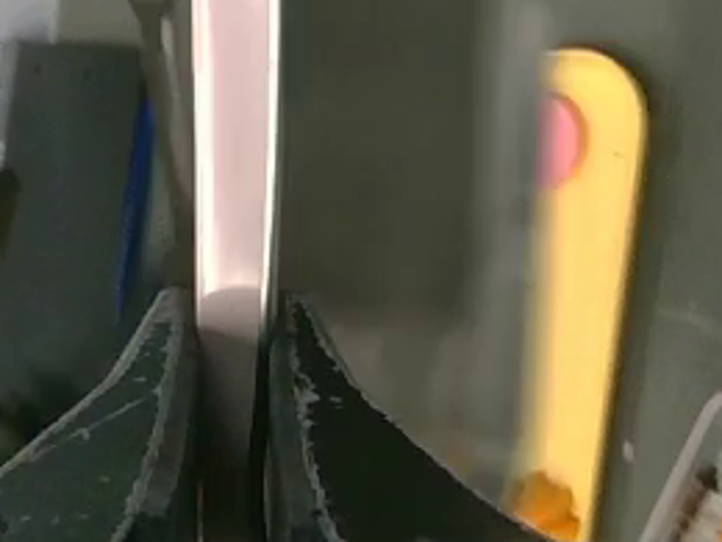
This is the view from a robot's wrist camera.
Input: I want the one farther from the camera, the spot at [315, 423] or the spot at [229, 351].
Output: the spot at [229, 351]
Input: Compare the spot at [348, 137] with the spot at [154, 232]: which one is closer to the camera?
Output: the spot at [348, 137]
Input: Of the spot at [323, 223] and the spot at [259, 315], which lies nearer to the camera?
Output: the spot at [259, 315]
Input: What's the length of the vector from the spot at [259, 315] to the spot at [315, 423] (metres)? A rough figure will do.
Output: 0.03m
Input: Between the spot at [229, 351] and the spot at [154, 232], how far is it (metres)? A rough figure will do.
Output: 0.63m
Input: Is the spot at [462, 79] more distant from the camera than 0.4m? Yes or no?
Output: no
